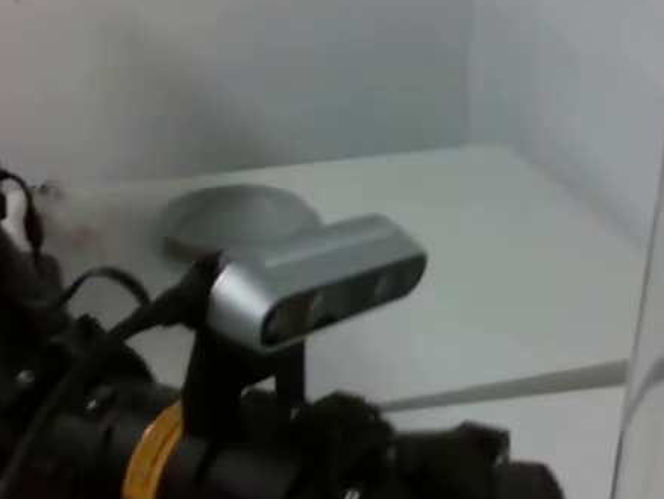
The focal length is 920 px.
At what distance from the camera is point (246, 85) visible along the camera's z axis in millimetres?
1418

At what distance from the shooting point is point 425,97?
58.42 inches

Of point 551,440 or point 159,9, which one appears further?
point 159,9

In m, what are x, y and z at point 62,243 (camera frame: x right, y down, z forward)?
(-0.295, -0.006, 1.019)

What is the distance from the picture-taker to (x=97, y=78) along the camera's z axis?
1371mm

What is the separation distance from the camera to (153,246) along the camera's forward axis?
1.005m

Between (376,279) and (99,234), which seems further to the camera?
(99,234)

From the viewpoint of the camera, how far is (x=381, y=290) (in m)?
0.285

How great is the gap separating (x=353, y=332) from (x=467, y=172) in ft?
1.341

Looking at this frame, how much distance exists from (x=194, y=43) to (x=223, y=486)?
116.9 centimetres

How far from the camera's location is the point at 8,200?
0.888 metres

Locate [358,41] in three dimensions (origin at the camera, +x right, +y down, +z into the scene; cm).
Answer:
(4.1, -31.5, 141.9)

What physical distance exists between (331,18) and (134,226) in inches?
20.42

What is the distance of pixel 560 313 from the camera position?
872 mm

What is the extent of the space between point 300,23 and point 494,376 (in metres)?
0.774

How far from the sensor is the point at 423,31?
1431mm

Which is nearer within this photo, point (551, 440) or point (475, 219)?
point (551, 440)
